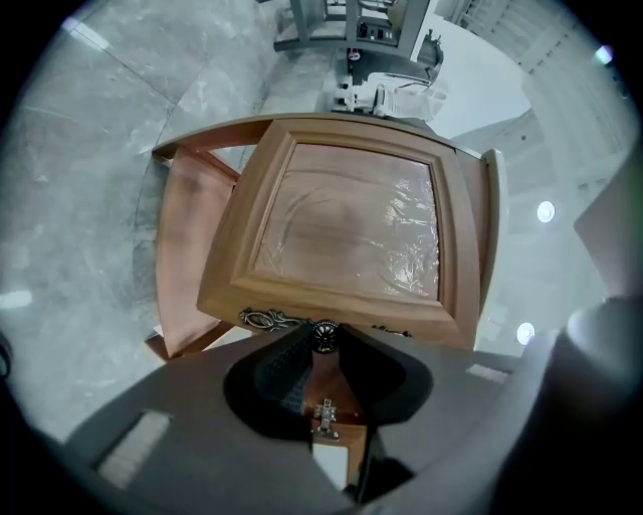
measured depth of the spot at pixel (x=191, y=199): 314 millimetres
Euclidean distance the spot at pixel (x=309, y=124) to the spot at pixel (x=366, y=150): 86 millimetres
depth reading for the spot at pixel (x=205, y=213): 370 millimetres
point-to-point distance the spot at pixel (x=191, y=199)–the spot at pixel (x=440, y=166): 529 millimetres
